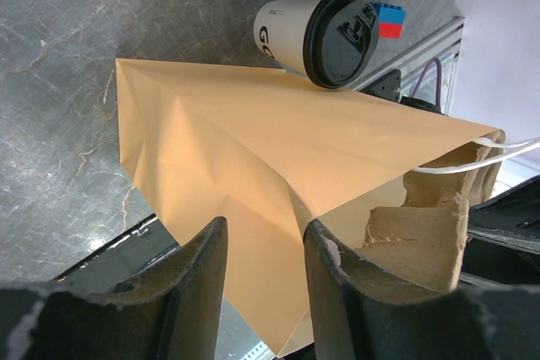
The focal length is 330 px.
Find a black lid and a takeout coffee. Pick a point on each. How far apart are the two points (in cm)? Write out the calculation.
Black lid: at (341, 31), depth: about 29.8 cm
Takeout coffee: at (315, 34), depth: about 28.7 cm
Offset across the image: about 2.7 cm
Depth offset = 29.8 - 28.7 = 1.1 cm
Straight-line distance = sqrt(offset across the image^2 + depth offset^2) = sqrt(2.7^2 + 1.1^2) = 2.9 cm
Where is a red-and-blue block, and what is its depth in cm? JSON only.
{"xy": [390, 18], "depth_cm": 45.8}
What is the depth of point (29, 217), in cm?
31.8
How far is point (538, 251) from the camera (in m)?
0.181
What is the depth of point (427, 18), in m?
0.570
